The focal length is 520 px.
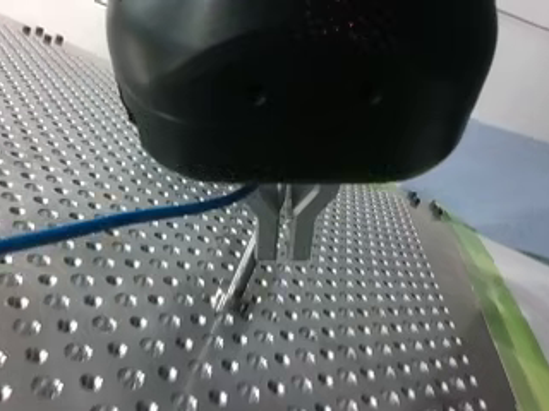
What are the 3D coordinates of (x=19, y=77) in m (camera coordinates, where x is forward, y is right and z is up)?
(0.451, -0.223, 0.112)

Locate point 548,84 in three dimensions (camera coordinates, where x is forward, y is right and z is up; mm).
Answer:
(1252, 628, 278)

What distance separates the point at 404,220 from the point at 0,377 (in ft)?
1.473

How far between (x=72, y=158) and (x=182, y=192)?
0.243ft

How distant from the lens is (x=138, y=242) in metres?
0.264

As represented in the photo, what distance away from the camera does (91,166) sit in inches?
13.03

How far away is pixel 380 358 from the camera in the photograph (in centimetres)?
25.7

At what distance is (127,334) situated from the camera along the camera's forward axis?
19.3 centimetres

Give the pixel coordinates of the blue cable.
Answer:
[47, 235]

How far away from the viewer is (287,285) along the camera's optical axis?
0.291m

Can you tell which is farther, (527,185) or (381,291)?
(527,185)

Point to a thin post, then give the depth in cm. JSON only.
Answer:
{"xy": [237, 278], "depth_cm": 24.4}

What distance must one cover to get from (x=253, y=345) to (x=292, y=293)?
0.065 metres

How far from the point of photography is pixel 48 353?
0.168 meters

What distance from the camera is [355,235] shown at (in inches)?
16.77

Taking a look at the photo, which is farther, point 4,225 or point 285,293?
point 285,293

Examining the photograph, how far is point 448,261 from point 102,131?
315 mm

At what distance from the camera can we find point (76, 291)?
204mm

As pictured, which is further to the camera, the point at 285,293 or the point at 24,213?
the point at 285,293
